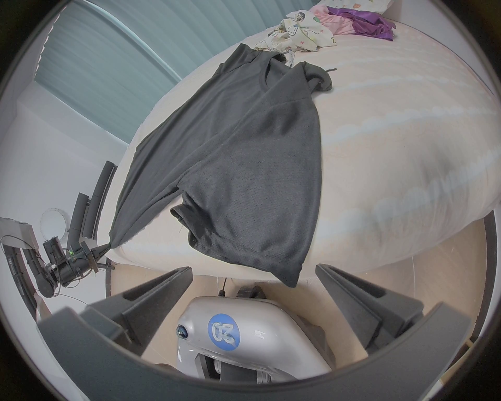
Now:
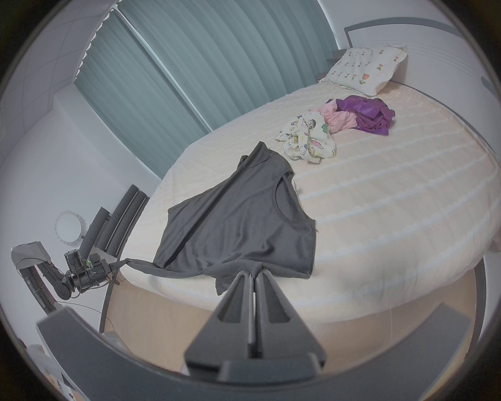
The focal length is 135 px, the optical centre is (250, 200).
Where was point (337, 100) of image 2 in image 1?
[328, 7]
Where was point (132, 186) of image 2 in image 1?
[107, 162]
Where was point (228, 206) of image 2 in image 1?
[196, 112]
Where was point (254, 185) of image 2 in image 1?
[231, 81]
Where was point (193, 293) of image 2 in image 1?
[151, 238]
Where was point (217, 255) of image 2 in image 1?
[178, 168]
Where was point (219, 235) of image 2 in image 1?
[183, 144]
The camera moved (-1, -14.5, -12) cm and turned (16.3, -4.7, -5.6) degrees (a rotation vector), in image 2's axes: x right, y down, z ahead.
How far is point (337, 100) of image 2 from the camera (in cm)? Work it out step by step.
Match in image 1: (328, 7)
Lens distortion: too large to triangulate
Estimated depth ≈ 36.9 cm
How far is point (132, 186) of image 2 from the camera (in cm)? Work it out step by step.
Match in image 1: (107, 162)
Lens distortion: too large to triangulate
Estimated depth ≈ 189.1 cm
